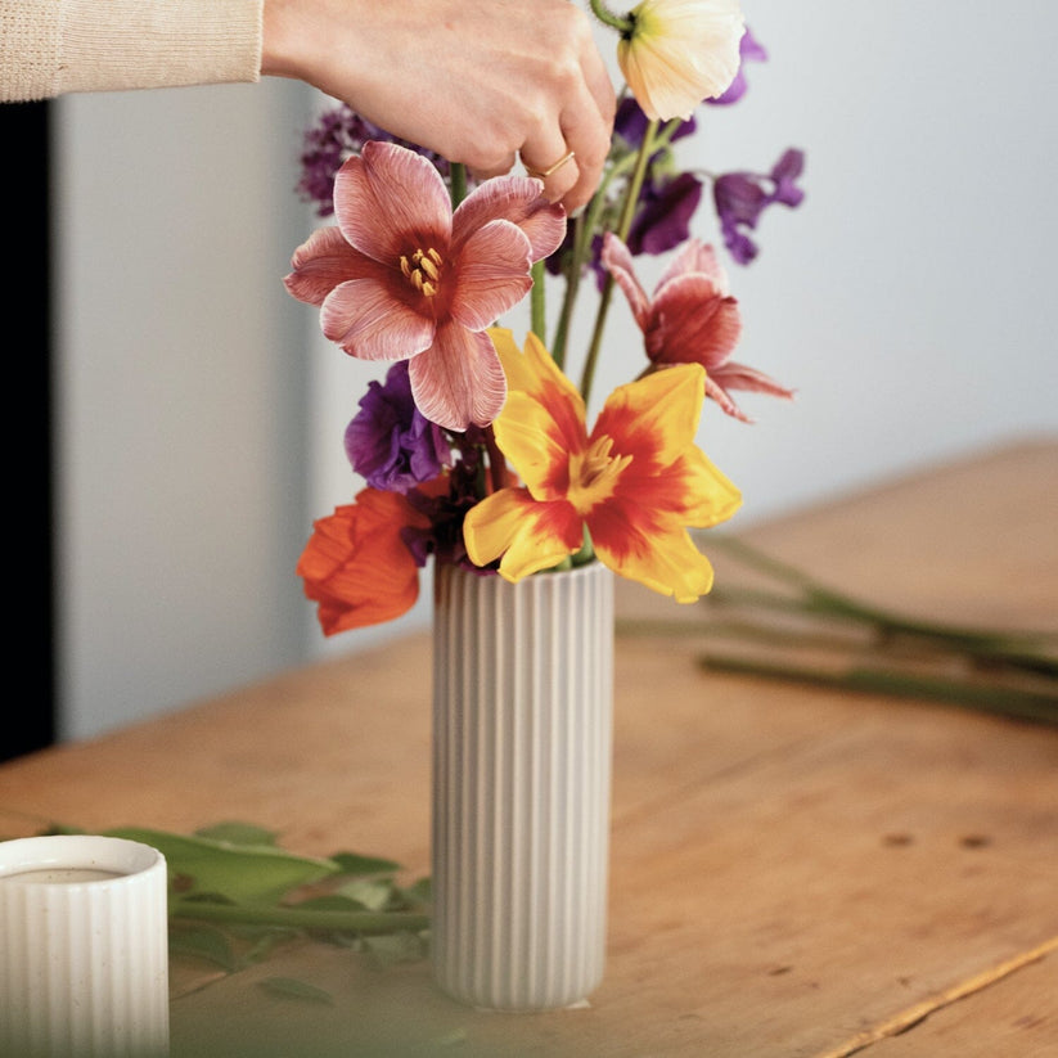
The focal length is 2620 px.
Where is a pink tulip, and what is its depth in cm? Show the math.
Position in the image: (424, 275)
Edge pixels: (370, 144), (489, 422)
Size in pixels = sqrt((489 - 370)^2 + (422 - 144)^2) = 302 px
Physical size: about 12.4 cm
Distance = focal length * physical size / size in pixels = 2620 * 12.4 / 302 = 107.6 cm
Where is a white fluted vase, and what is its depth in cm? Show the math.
Position in the image: (520, 783)
Edge pixels: (516, 1007), (527, 579)
Size in pixels = sqrt((527 - 516)^2 + (1007 - 579)^2) = 428 px
Physical size: about 19.2 cm
Distance = focal length * physical size / size in pixels = 2620 * 19.2 / 428 = 117.5 cm
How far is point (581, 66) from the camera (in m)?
1.110
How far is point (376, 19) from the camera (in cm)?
108.9
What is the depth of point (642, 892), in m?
1.359
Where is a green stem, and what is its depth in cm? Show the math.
Position in the image: (621, 235)
Edge pixels: (585, 405), (654, 120)
Size in pixels = sqrt((654 - 585)^2 + (405 - 120)^2) = 293 px
Physical size: about 13.2 cm
Distance = focal length * physical size / size in pixels = 2620 * 13.2 / 293 = 118.0 cm
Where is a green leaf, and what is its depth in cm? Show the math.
Position in the image: (233, 865)
Edge pixels: (109, 832), (333, 873)
Size in pixels = sqrt((333 - 109)^2 + (873 - 832)^2) = 228 px
Physical size: about 10.9 cm
Distance = focal length * physical size / size in pixels = 2620 * 10.9 / 228 = 125.3 cm
